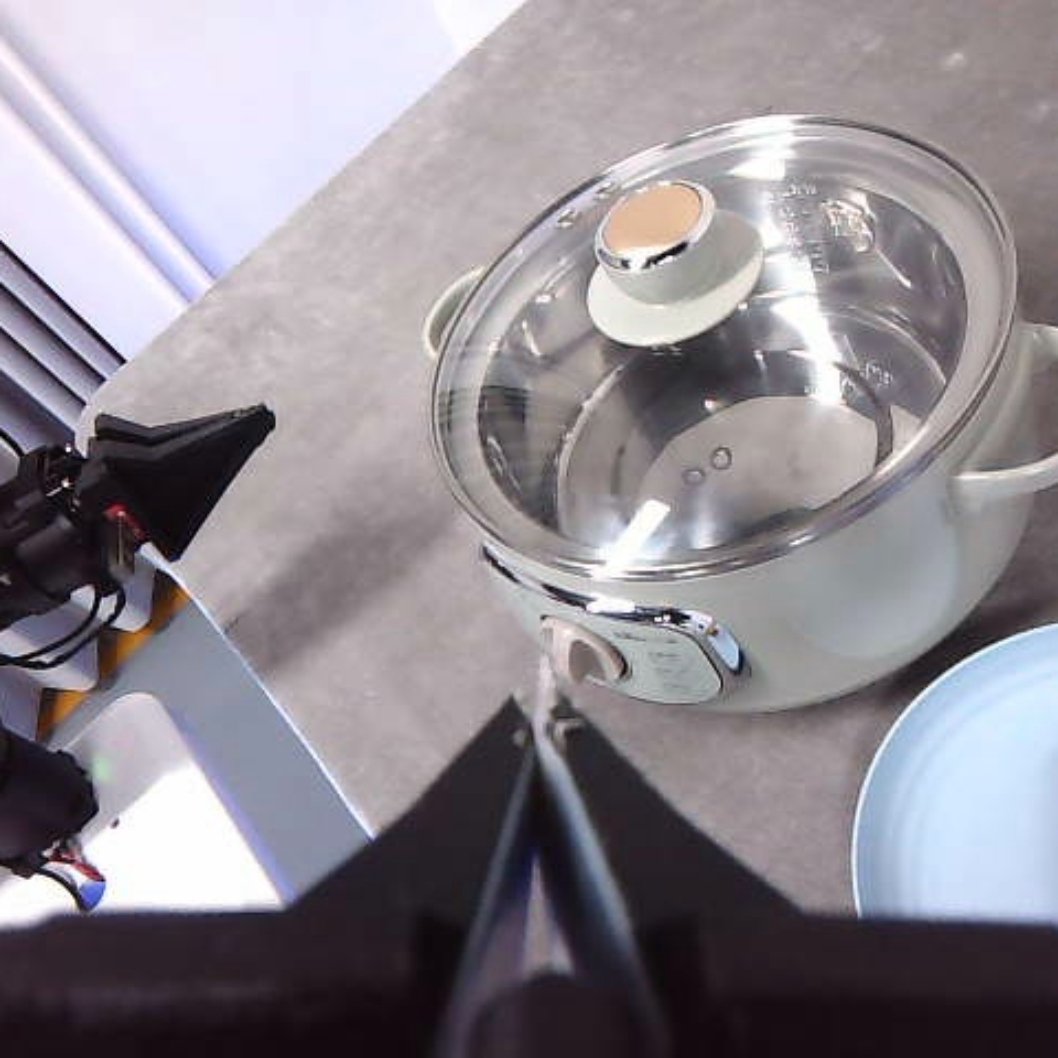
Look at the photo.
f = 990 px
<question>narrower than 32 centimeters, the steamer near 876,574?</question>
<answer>yes</answer>
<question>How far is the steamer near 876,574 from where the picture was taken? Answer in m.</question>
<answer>0.356 meters</answer>
